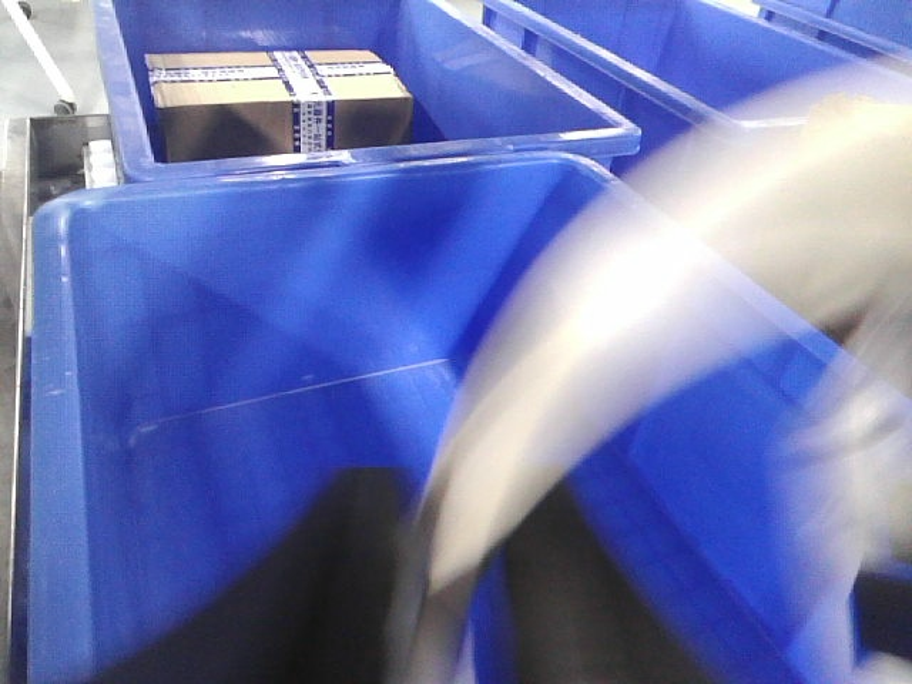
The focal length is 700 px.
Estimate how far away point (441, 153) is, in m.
0.47
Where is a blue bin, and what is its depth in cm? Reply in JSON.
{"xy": [486, 100], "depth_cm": 69.2}
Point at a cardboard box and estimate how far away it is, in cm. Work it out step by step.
Pixel: (289, 100)
Edge pixels: (158, 108), (411, 97)
Apparent size = sqrt((411 - 158)^2 + (108 - 97)^2) = 253 px
True size: about 24.8 cm
Distance from the camera = focal length * true size / apparent size = 700 * 24.8 / 253 = 68.6 cm
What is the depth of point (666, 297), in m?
0.41
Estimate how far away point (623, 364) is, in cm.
45.3
